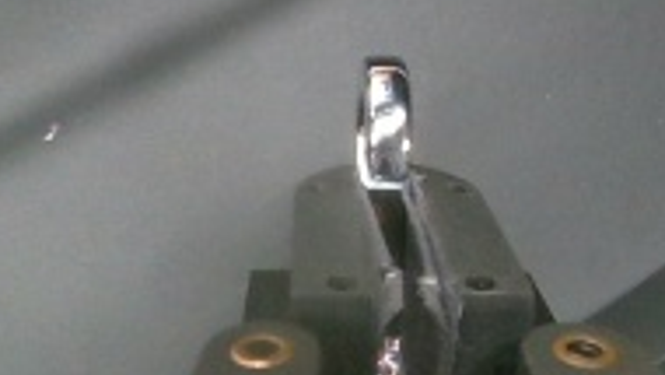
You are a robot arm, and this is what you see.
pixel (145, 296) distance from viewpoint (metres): 0.145
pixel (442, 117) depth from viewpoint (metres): 0.156
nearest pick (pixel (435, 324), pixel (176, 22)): pixel (435, 324)
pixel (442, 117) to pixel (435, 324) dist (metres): 0.077
